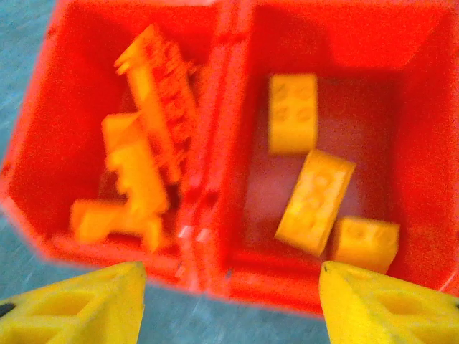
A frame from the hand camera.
If the camera stays put, does the yellow lego at (x=362, y=243) need to go right or left to end up horizontally centred? -> left
gripper right or left of the small yellow plastic brick at (x=310, y=215)? -> left
